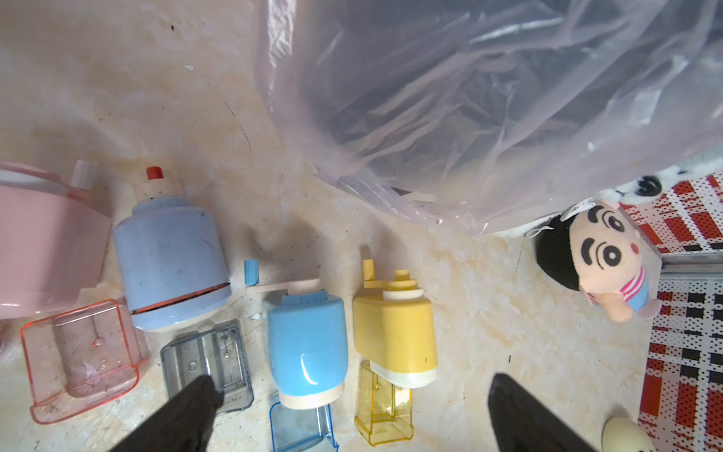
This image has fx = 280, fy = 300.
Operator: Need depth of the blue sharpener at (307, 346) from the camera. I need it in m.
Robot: It's roughly 0.19 m from the lens.
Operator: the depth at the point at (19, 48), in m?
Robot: 0.21 m from the camera.
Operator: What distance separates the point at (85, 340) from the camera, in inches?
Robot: Its depth is about 8 in.
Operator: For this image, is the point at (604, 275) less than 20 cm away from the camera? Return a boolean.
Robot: False
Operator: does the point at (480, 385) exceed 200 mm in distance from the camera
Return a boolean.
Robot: True
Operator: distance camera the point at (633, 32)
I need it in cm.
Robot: Depth: 7 cm.
